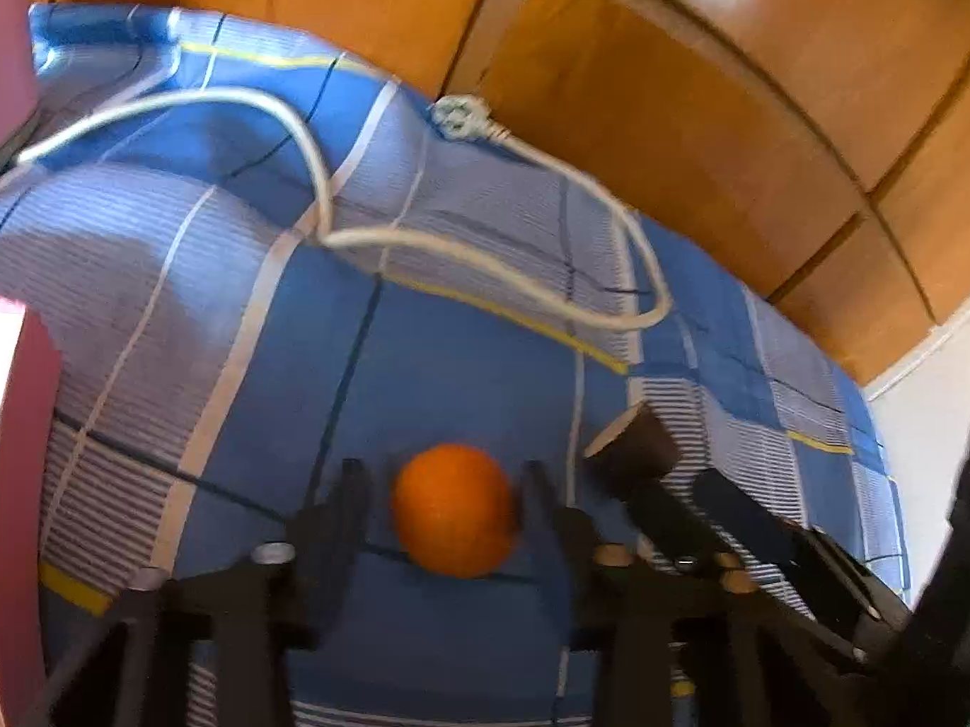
Measured from the camera, the orange is 110 mm away.
Measured across, the orange comes to 34 mm.
